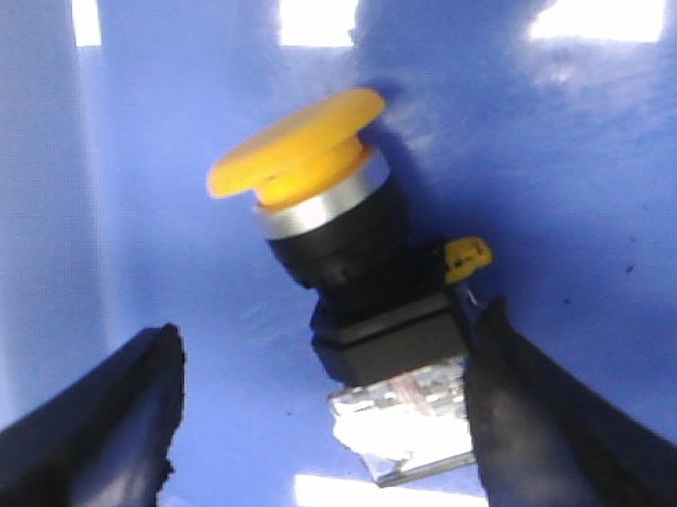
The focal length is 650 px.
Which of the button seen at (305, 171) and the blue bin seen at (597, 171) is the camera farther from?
The blue bin
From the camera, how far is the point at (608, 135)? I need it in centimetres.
13.9 centimetres
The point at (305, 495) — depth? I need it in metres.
0.189 metres
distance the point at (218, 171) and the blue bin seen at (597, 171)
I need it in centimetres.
8.1 centimetres
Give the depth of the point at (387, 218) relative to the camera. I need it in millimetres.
125 millimetres
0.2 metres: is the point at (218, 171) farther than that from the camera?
No
